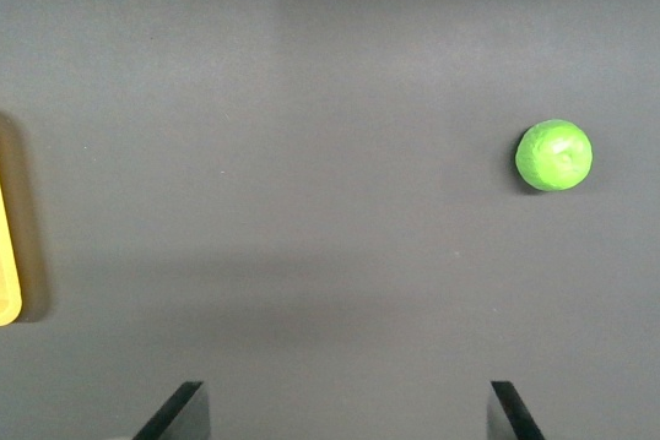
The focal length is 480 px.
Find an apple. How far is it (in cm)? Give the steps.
Position in the image: (555, 155)
Opposite edges: (514, 155), (593, 155)
Size in the image = 593 − 514 = 79 px
Physical size ≈ 7.7 cm
Distance = focal length × physical size ÷ size in the image = 480 × 7.7 ÷ 79 = 46.8 cm
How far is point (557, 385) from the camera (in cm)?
60.4
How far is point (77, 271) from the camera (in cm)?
58.8
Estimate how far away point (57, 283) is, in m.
0.59
